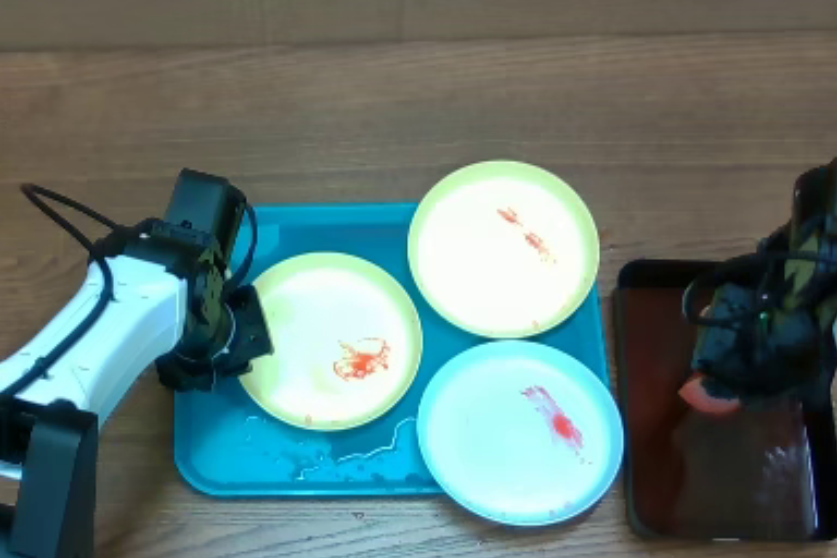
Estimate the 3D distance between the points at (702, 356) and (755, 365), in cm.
3.7
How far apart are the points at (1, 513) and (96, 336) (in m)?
0.12
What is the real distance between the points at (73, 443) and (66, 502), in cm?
2.9
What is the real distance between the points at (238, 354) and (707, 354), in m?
0.37
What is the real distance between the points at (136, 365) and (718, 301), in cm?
45.1
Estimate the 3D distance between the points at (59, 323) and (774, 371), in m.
0.51
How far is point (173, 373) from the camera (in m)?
0.85
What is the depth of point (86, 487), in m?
0.51
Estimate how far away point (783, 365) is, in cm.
71.4
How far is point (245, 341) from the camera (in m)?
0.84
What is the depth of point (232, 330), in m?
0.82
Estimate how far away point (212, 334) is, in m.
0.79
